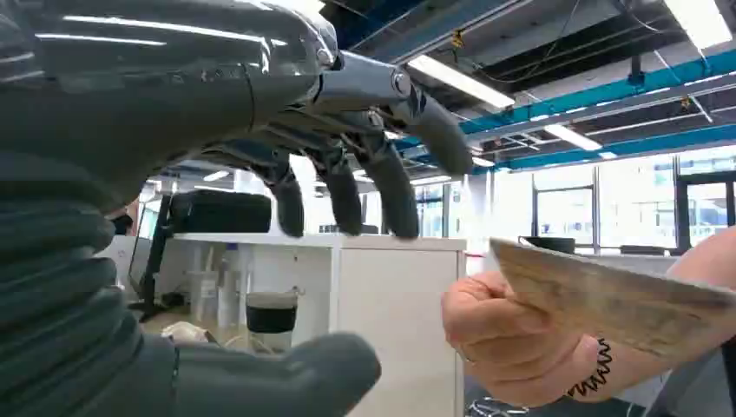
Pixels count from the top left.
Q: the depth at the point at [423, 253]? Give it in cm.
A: 47.0 cm
